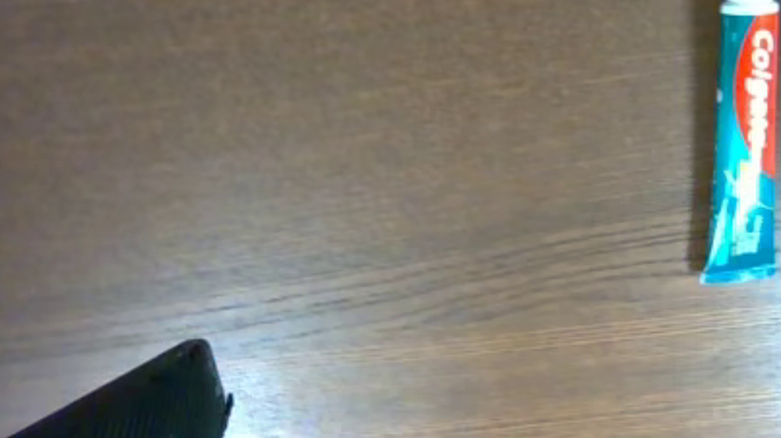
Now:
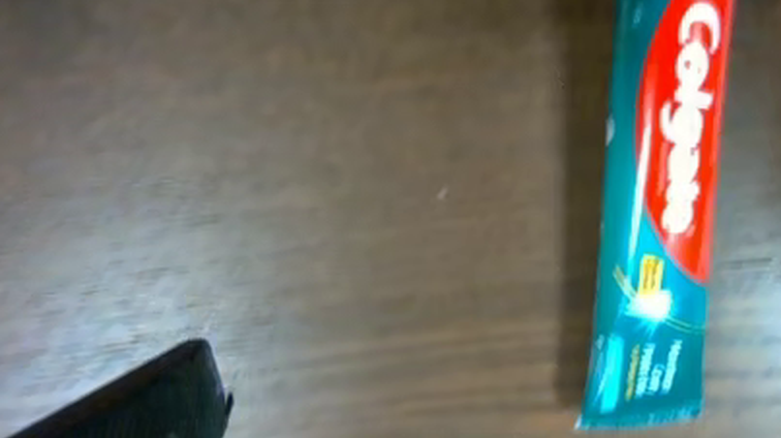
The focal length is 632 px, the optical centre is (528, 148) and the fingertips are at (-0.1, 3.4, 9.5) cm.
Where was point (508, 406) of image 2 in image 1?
[660, 273]
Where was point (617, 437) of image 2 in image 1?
[724, 291]
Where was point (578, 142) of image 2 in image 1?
[702, 108]
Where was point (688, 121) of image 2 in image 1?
[760, 85]
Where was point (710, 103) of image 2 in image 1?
[770, 77]
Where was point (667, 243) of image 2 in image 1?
[752, 151]
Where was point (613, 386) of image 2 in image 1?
[724, 247]
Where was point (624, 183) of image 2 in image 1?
[727, 122]
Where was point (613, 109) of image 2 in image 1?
[720, 85]
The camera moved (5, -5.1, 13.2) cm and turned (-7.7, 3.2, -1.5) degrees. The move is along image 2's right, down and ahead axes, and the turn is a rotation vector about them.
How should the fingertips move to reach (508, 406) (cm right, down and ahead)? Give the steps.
In image 1: (660, 273)
Lens distortion: small
Corrected for the turn = (660, 273) rotated by (7.7, -3.2, 1.5) degrees = (619, 189)
Disparity in y = 189 - 406 = -217 px
Pixels from centre = 189 - 148 = 41 px
Depth = (focal length * move down - pixels from centre * move ahead) / disparity = (632 * (-5.1) - 41 * 13.2) / (-217) = (-3223.2 - 541.2) / (-217) = -3764.4 / (-217) = 17.3 cm
Right of the camera = (x - centre x) * depth / focal length = (508 - 528) * 17.3 / 632 = -0.5 cm
Down from the camera = (y - centre y) * depth / focal length = (406 - 148) * 17.3 / 632 = 7.1 cm
From the fingertips = (right, down, depth) - fingertips = (-0.5, 7.1, 17.3) - (-0.1, 3.4, 9.5) = (-0.4, 3.7, 7.8) cm
Would closing now pinch that exact spot? no
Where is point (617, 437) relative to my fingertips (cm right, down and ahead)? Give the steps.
In image 1: (724, 291)
Lens distortion: small
Corrected for the turn = (724, 291) rotated by (7.7, -3.2, 1.5) degrees = (680, 207)
Disparity in y = 207 - 437 = -230 px
Pixels from centre = 207 - 148 = 59 px
Depth = (focal length * move down - pixels from centre * move ahead) / disparity = (632 * (-5.1) - 59 * 13.2) / (-230) = (-3223.2 - 778.8) / (-230) = -4002 / (-230) = 17.4 cm
Right of the camera = (x - centre x) * depth / focal length = (617 - 528) * 17.4 / 632 = 2.5 cm
Down from the camera = (y - centre y) * depth / focal length = (437 - 148) * 17.4 / 632 = 8.0 cm
From the fingertips = (right, down, depth) - fingertips = (2.5, 8.0, 17.4) - (-0.1, 3.4, 9.5) = (2.6, 4.6, 7.9) cm
Would closing now pinch that exact spot? no
